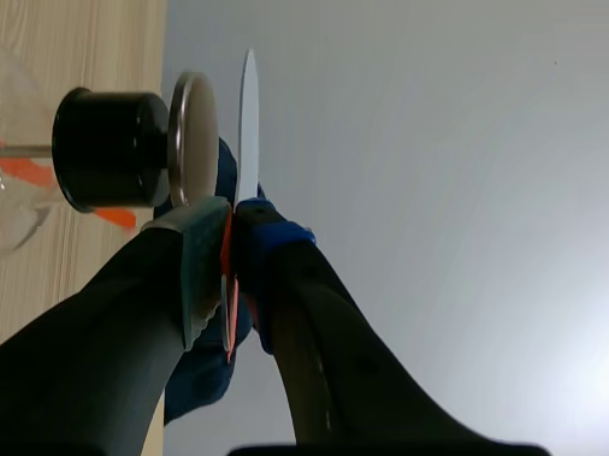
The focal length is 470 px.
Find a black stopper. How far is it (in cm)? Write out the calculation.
Location: (108, 135)
Edges: (110, 93), (110, 206)
Span in pixels = 206 - 93 = 113 px
Actual span ≈ 3.4 cm
Distance = focal length * actual span / span in pixels = 470 * 3.4 / 113 = 14.1 cm
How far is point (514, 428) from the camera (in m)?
1.680
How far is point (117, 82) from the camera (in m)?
0.478
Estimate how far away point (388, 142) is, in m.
1.111
